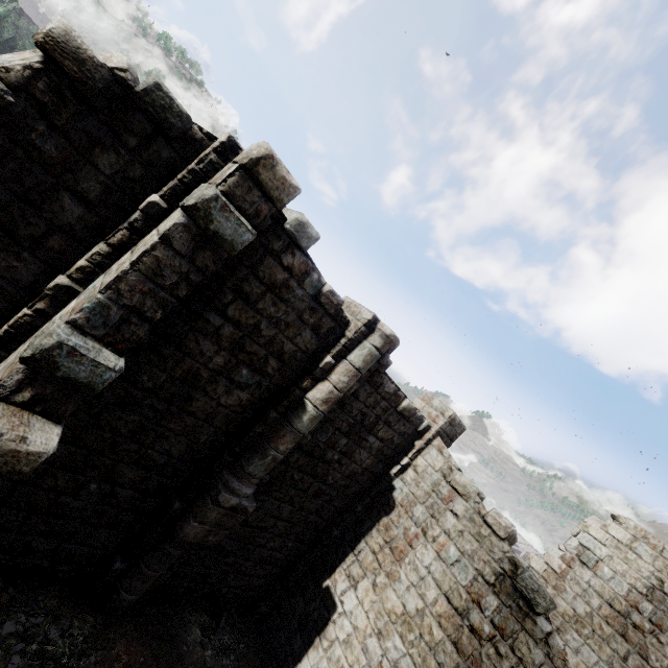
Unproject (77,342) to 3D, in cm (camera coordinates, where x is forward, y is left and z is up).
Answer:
(381, 293, -10)

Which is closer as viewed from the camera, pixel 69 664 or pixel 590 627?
pixel 69 664

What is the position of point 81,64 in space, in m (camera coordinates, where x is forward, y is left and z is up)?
(3.95, 2.98, 3.19)

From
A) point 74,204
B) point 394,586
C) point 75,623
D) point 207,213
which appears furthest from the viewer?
point 394,586

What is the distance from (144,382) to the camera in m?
5.88

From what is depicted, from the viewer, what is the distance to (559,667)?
6.32 metres

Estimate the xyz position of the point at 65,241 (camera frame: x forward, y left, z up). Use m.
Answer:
(4.61, 3.71, 1.27)

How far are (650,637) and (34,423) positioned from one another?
14.7m

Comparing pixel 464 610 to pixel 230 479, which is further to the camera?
pixel 464 610

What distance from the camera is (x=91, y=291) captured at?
4250 millimetres

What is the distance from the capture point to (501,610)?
721 centimetres

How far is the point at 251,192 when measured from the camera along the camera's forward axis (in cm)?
450

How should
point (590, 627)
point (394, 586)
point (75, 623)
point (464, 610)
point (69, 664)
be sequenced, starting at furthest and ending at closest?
point (590, 627), point (394, 586), point (464, 610), point (75, 623), point (69, 664)

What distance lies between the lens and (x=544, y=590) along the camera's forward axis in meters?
7.01

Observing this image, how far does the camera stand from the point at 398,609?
26.9 feet

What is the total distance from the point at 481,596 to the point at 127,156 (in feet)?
35.3

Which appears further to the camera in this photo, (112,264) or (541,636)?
(541,636)

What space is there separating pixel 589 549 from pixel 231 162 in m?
14.7

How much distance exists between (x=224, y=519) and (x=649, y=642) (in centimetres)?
1163

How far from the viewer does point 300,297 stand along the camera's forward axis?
6.67 metres

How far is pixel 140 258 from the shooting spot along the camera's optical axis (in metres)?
4.07

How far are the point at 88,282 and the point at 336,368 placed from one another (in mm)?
4675

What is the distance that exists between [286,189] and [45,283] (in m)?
3.63
